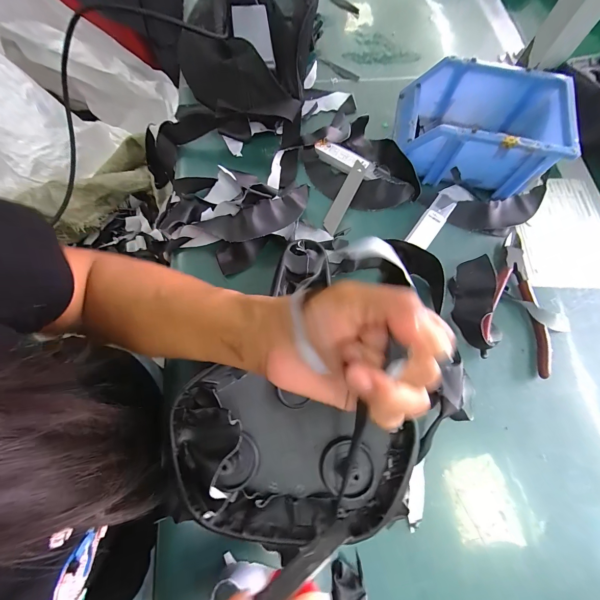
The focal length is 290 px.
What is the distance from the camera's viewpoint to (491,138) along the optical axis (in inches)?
11.77

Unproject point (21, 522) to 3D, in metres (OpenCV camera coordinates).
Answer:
(-0.121, 0.097, 0.125)

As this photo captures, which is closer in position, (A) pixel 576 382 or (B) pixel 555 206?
(A) pixel 576 382

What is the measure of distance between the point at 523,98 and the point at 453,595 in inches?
20.74

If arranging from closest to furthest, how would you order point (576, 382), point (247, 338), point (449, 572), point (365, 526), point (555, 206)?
point (247, 338), point (365, 526), point (449, 572), point (576, 382), point (555, 206)

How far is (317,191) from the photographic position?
35.8cm

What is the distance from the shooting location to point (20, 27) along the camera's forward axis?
816mm

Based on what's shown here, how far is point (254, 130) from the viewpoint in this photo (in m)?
0.377

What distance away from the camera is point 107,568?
0.948 feet

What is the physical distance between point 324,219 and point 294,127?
0.152m

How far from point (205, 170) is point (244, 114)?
8.2 cm

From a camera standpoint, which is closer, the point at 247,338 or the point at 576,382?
the point at 247,338

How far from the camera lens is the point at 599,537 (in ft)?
0.823

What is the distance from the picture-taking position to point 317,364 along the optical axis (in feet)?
0.541

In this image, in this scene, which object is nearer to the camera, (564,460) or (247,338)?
(247,338)

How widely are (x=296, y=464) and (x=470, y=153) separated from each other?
0.363 m

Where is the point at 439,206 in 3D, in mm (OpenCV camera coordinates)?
(165, -111, 341)

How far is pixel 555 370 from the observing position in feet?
0.977

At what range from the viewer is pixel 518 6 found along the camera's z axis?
0.602m

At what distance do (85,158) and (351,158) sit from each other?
0.895 metres

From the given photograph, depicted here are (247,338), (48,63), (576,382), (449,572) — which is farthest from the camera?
(48,63)

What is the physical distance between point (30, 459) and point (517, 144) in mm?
450

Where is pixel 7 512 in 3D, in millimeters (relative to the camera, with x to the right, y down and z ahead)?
(-125, 91, 123)
